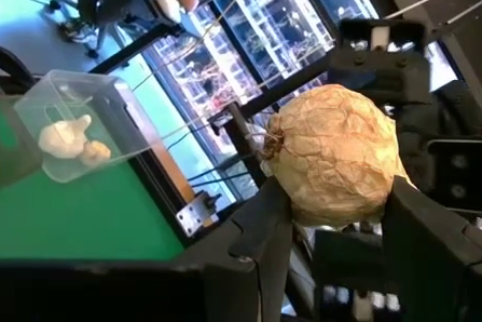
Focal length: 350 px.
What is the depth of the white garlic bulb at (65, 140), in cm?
45.4
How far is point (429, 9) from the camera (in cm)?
303.7
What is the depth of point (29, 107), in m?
0.429
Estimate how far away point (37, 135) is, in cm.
43.1
